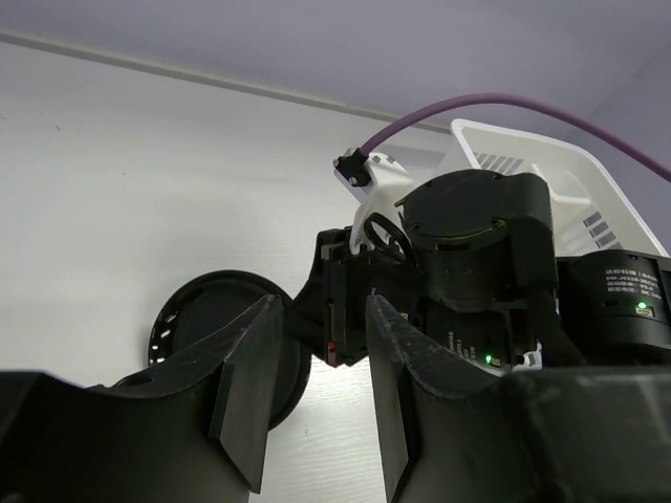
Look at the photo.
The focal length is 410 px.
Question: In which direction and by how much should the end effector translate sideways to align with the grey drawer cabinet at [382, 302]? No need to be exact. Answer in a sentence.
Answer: This image doesn't seem to have a grey drawer cabinet in it.

